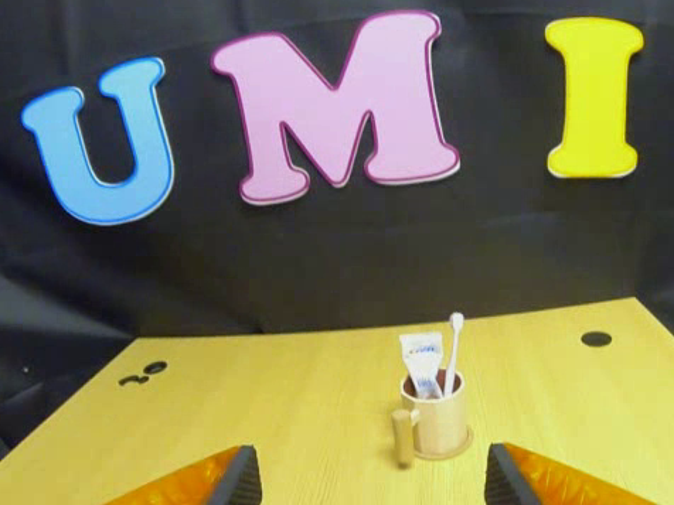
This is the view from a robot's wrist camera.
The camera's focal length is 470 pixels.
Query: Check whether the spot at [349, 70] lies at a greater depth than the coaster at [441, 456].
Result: yes
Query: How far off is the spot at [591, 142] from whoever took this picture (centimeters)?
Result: 63.4 centimeters or so.
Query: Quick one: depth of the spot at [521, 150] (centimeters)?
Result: Roughly 66.0 centimeters from the viewpoint.
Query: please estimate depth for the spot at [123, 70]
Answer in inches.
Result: Estimated at 25.5 inches.
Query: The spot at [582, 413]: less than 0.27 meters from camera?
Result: no
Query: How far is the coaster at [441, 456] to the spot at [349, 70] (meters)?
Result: It comes to 0.615 meters.
